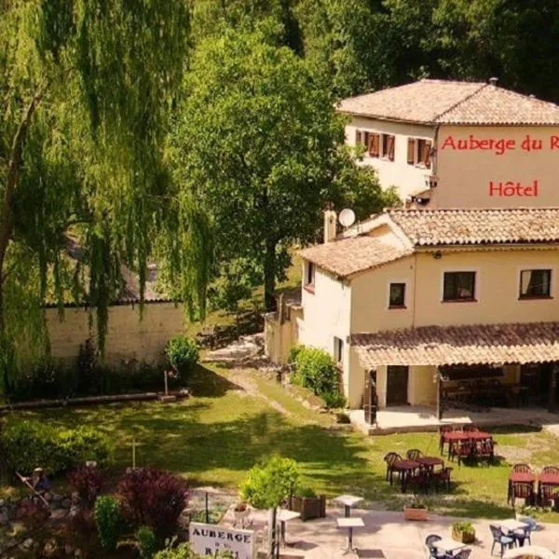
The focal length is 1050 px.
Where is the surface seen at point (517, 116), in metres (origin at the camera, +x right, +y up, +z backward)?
(9.92, 6.77, -43.66)

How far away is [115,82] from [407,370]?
14369mm

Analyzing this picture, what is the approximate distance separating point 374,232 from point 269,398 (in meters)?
6.54

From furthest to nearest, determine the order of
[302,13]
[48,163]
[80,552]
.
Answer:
[302,13]
[48,163]
[80,552]

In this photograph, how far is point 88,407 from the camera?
3266cm

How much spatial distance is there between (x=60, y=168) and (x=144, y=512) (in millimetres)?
8364

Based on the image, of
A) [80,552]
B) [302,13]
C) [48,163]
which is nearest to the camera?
[80,552]

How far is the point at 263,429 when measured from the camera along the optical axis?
102ft

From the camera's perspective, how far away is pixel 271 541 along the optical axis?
67.1ft

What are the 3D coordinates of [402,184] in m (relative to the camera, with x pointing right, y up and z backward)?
(5.54, 4.29, -47.03)

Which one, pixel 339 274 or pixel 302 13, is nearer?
pixel 339 274

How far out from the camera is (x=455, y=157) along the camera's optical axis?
143 ft

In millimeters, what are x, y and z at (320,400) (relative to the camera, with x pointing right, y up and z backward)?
(1276, -3800, -33000)

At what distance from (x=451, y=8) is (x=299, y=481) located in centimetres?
4353

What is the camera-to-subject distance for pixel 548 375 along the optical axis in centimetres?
3416

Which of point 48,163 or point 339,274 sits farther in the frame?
point 339,274

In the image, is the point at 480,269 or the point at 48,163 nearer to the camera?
the point at 48,163

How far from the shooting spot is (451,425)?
30844 mm

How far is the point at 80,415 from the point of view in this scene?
31797 mm

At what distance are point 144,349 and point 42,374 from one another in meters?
3.65

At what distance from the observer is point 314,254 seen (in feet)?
116

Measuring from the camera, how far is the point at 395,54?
63281 mm

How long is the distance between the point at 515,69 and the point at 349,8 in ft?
34.2
